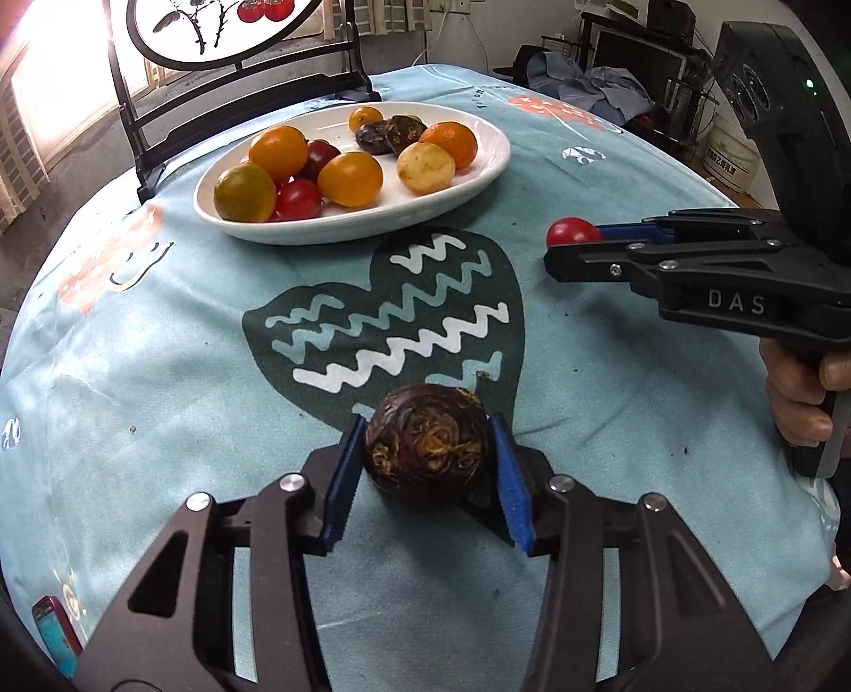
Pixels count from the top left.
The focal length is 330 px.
Numbering them 1 and 2 from the left in this photo, which gets number 1, the small red round tomato at (568,231) or the yellow fruit at (424,166)?

the yellow fruit

If the dark brown wrinkled round fruit at (430,447) tows the small red round tomato at (568,231) behind it, which way is the pair heading in the image, left or right?

left

To make the dark brown wrinkled round fruit at (430,447) as far from the camera as the yellow fruit at (424,166), which way would the dark brown wrinkled round fruit at (430,447) need to move, toward the camera or away from the camera?

away from the camera

Which would a tape measure from the camera show a smaller reading for, the yellow fruit at (424,166) or the dark brown wrinkled round fruit at (430,447)?

the dark brown wrinkled round fruit

